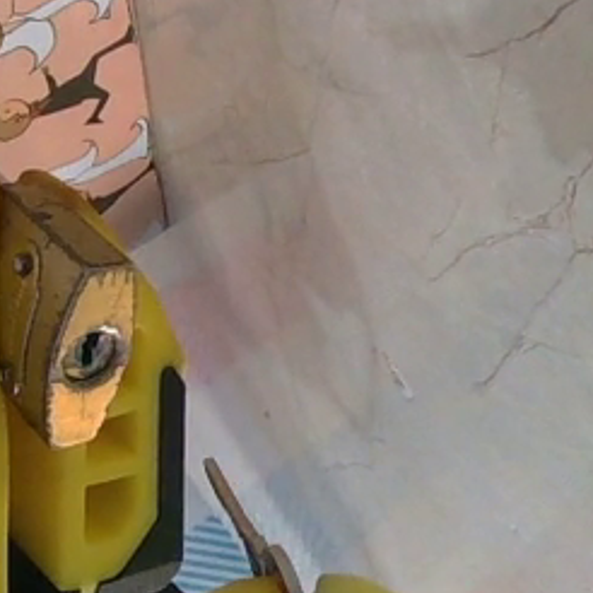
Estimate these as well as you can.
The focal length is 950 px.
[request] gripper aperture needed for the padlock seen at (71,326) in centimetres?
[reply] ~2.0 cm
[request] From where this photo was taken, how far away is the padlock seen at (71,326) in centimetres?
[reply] ~12.5 cm
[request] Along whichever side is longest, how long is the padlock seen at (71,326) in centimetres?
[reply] ~3.8 cm
